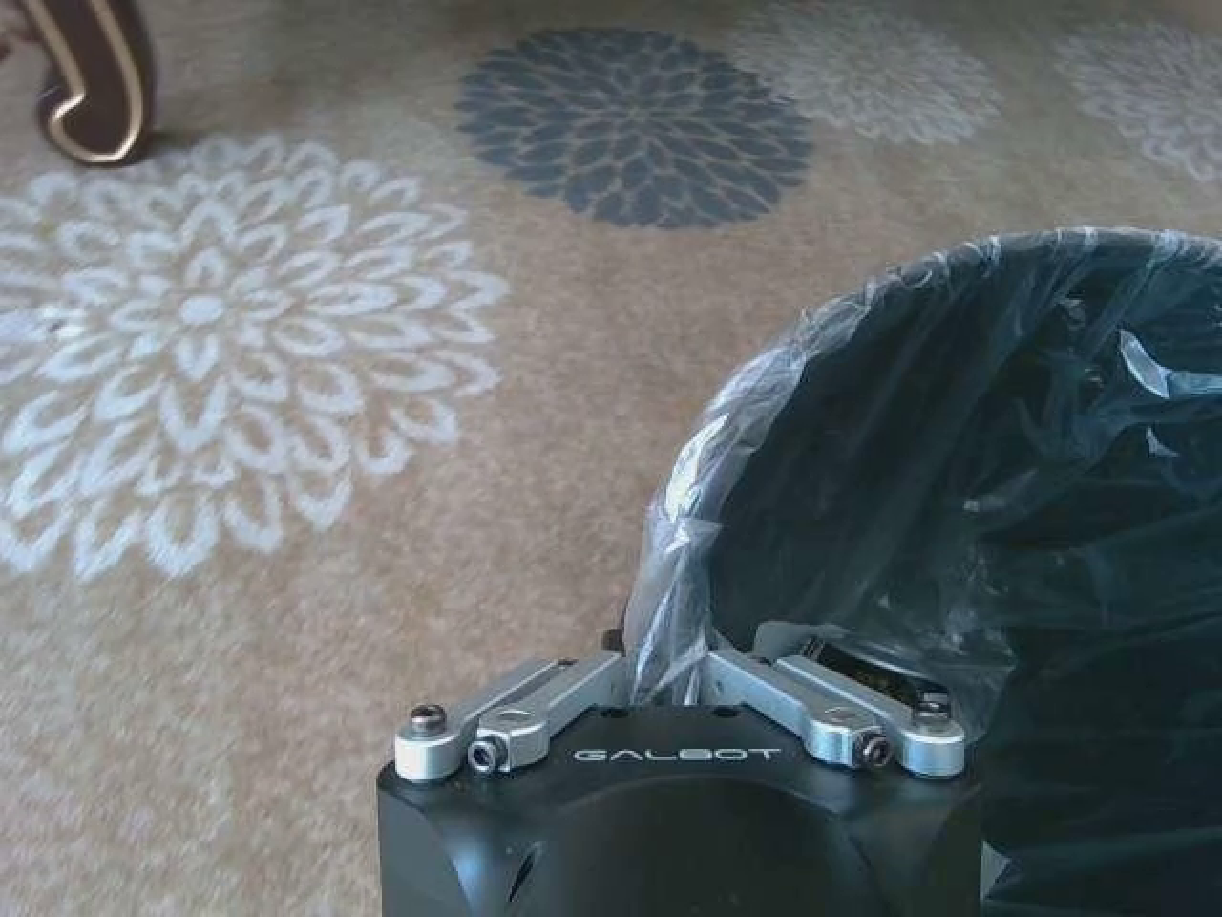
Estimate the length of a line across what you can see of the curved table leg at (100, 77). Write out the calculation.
Actual size ≈ 8.1 cm
Edges: (47, 86), (153, 69)
Size in the image = √((153 − 47)² + (86 − 69)²) = 107 px
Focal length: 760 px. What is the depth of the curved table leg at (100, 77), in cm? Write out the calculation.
Distance from the camera = focal length × actual size ÷ size in the image = 760 × 8.1 ÷ 107 = 57.5 cm
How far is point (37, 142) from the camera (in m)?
0.643
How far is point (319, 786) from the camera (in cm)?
38.9
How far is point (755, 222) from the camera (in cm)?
71.0
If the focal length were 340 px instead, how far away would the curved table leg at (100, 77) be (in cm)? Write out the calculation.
Distance from the camera = focal length × actual size ÷ size in the image = 340 × 8.1 ÷ 107 = 25.7 cm
